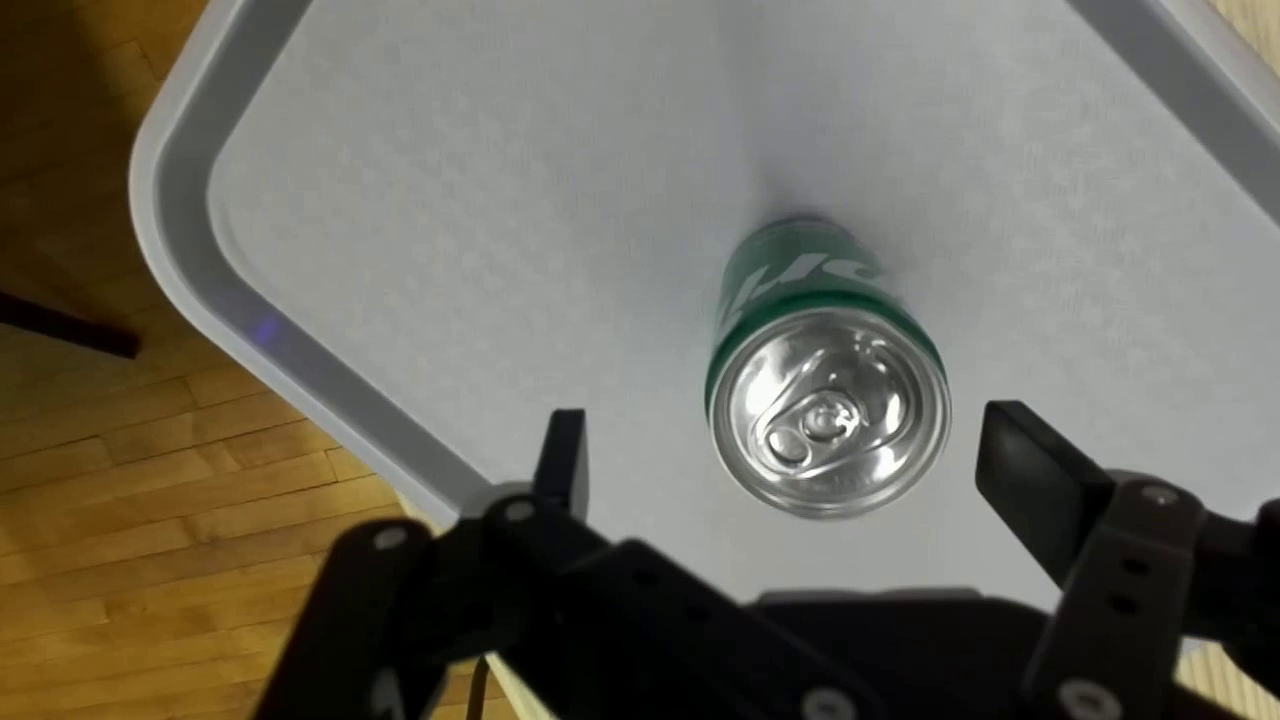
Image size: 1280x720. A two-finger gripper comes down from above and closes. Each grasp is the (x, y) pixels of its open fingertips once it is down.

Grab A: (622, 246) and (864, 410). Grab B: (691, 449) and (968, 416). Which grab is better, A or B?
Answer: B

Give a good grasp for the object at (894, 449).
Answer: [[676, 402], [966, 333]]

